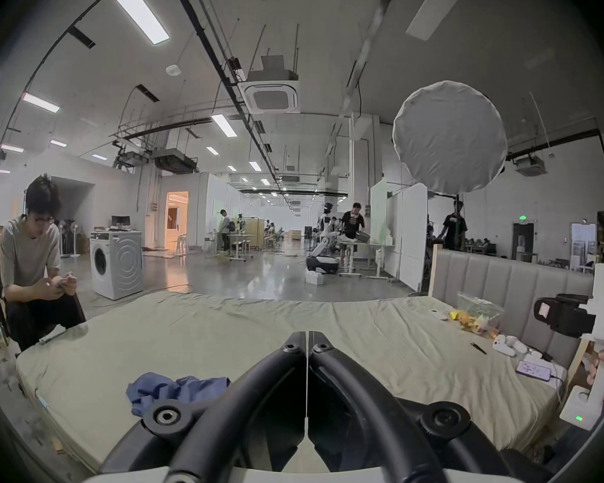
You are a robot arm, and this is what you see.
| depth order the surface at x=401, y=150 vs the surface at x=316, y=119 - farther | the surface at x=316, y=119 |
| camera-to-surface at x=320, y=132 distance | 7.30 m |
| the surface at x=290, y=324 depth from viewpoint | 0.89 m |
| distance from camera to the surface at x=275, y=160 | 8.28 m |
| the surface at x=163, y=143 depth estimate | 6.02 m |
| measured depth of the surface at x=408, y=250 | 3.26 m |
